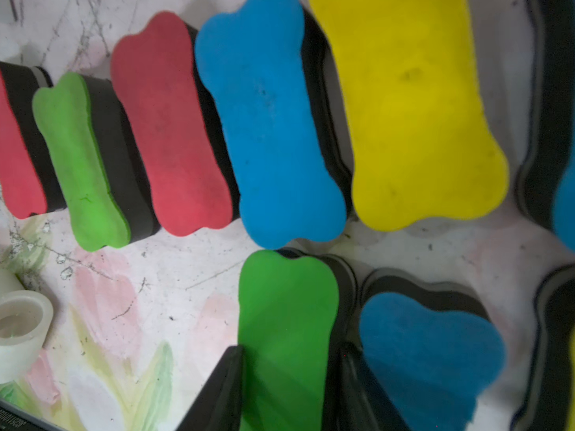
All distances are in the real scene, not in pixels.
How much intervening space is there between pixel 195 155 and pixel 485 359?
0.10 meters

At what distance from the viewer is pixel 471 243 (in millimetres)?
85

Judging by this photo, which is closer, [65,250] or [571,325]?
[571,325]

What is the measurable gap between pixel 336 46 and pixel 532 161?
0.190 ft

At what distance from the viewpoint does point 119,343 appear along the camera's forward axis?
0.558ft

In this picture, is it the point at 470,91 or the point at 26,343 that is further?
the point at 26,343

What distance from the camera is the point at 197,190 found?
0.314 ft

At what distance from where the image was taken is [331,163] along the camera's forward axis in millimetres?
81

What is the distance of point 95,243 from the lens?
12.3cm

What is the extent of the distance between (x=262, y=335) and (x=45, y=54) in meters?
0.17

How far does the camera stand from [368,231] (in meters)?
0.10

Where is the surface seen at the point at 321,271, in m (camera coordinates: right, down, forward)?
(0.011, 0.016, 0.084)

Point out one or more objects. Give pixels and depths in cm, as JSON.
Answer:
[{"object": "green eraser", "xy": [287, 295], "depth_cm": 8.9}]

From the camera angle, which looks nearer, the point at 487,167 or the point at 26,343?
the point at 487,167

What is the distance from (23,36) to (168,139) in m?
0.12

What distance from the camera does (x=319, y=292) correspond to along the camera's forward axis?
83 millimetres

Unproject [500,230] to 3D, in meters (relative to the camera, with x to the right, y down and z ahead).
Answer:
(0.065, 0.004, 0.081)

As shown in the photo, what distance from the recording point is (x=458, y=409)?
0.259ft
